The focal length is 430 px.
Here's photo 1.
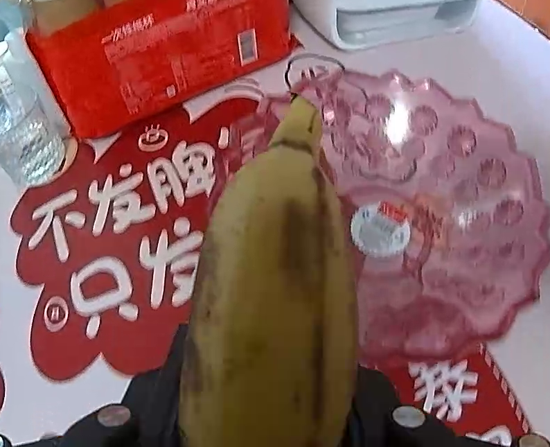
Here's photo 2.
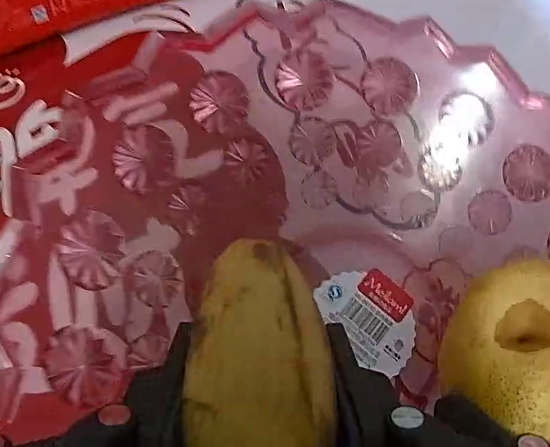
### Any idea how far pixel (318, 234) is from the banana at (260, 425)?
135 millimetres

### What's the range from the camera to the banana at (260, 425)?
76 millimetres

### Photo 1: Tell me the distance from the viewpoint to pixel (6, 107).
426 millimetres

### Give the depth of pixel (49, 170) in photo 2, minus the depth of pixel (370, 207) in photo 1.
-176 millimetres

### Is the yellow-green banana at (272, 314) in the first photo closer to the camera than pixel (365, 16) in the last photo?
yes

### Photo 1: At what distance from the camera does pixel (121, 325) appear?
336 millimetres

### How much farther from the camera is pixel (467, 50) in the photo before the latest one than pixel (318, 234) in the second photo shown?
311 millimetres

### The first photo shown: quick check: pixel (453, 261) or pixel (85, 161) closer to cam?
pixel (453, 261)

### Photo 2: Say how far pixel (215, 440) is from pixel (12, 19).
273 millimetres

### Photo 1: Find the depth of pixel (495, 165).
344 millimetres

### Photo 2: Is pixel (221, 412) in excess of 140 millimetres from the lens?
no

